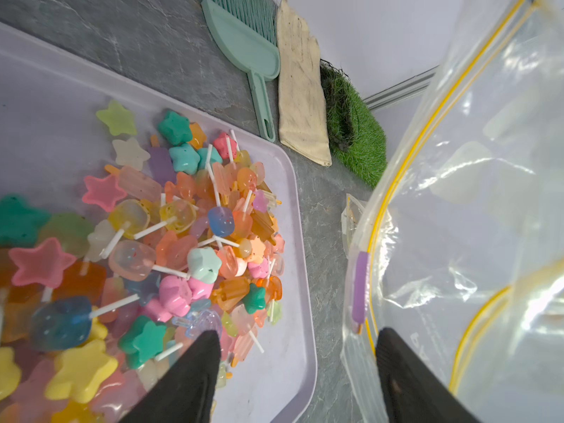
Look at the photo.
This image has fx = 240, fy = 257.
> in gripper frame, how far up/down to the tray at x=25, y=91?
8.3 cm up.
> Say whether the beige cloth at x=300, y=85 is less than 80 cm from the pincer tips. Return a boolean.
True
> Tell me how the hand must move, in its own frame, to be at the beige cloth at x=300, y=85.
1.3 cm right / 8.1 cm up / 35.4 cm forward.
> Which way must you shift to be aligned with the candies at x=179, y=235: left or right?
Left.
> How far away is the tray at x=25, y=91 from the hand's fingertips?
About 17.6 cm.
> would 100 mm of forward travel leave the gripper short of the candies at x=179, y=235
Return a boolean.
False
